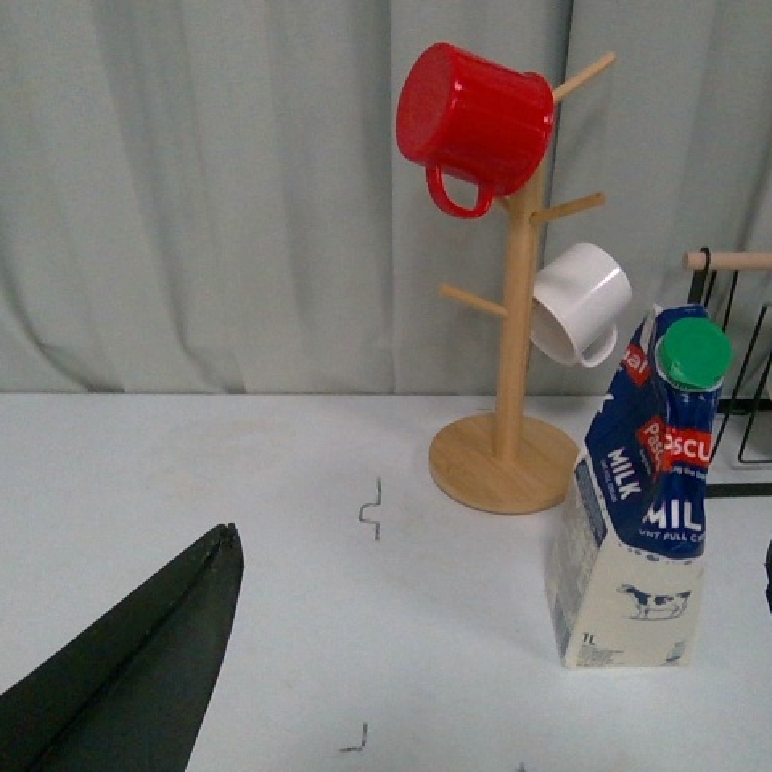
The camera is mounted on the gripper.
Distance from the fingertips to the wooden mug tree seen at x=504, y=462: 41.2 centimetres.
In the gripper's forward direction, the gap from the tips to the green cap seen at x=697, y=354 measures 16.2 centimetres.
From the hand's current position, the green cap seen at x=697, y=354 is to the right.
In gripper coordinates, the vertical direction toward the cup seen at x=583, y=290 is down.
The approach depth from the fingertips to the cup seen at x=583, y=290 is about 34.8 centimetres.
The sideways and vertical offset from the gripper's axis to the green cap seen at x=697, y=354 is 10.1 centimetres to the right and 4.9 centimetres down.
